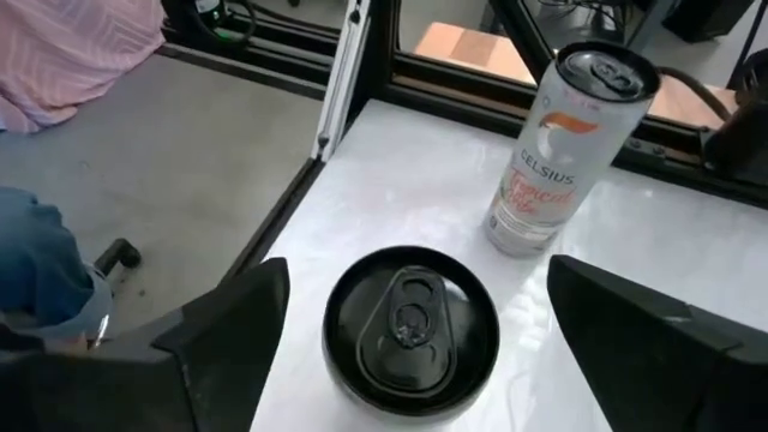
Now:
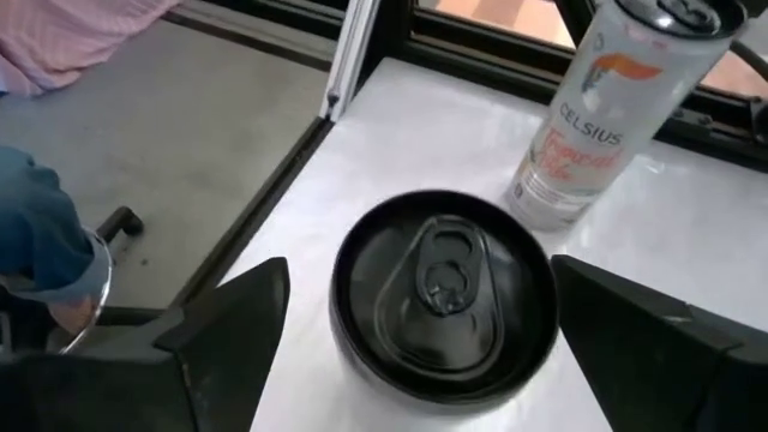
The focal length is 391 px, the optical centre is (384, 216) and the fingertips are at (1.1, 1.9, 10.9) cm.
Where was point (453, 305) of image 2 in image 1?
[417, 339]
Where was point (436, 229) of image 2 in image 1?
[404, 278]
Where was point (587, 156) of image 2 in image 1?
[547, 194]
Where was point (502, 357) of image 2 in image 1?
[454, 378]
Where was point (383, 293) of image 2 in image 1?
[365, 333]
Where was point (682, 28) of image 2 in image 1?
[610, 92]
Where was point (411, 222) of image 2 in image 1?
[385, 272]
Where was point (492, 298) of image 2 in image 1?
[448, 332]
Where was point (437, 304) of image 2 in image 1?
[404, 339]
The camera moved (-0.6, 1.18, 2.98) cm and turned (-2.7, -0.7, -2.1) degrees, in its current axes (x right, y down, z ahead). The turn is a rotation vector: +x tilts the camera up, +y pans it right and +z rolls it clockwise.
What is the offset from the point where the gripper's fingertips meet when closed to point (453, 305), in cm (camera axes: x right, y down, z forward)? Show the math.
In image 1: (417, 339)
Lens distortion: small
Without the rotation = (417, 339) rotated by (2.7, 0.7, 2.1) degrees = (417, 320)
Shift in x = 417 − 453 = -36 px
Pixels from centre = 417 − 384 = 33 px
Depth = (focal length × move right − pixels from centre × move ahead) ÷ shift = (391 × (-0.6) − 33 × 2.98) ÷ (-36) = (-234.6 − 98.34) ÷ (-36) = -332.94 ÷ (-36) = 9.2 cm
Right of the camera = (x − centre x) × depth ÷ focal length = (453 − 384) × 9.2 ÷ 391 = 1.6 cm
Down from the camera = (y − centre y) × depth ÷ focal length = (305 − 216) × 9.2 ÷ 391 = 2.1 cm
From the fingertips = (right, down, depth) − fingertips = (1.6, 2.1, 9.2) − (1.1, 1.9, 10.9) = (0.5, 0.2, -1.7) cm
Between the fingers? yes
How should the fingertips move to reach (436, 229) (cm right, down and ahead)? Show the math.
In image 1: (404, 278)
Lens distortion: small
Without the rotation = (404, 278) rotated by (2.7, 0.7, 2.1) degrees = (407, 260)
Shift in y = 260 − 229 = 31 px
Pixels from centre = 260 − 216 = 44 px
Depth = (focal length × move down − pixels from centre × move ahead) ÷ shift = (391 × 1.18 − 44 × 2.98) ÷ 31 = (461.38 − 131.12) ÷ 31 = 330.26 ÷ 31 = 10.7 cm
Right of the camera = (x − centre x) × depth ÷ focal length = (436 − 384) × 10.7 ÷ 391 = 1.4 cm
Down from the camera = (y − centre y) × depth ÷ focal length = (229 − 216) × 10.7 ÷ 391 = 0.4 cm
From the fingertips = (right, down, depth) − fingertips = (1.4, 0.4, 10.7) − (1.1, 1.9, 10.9) = (0.3, -1.5, -0.2) cm
Between the fingers? maybe
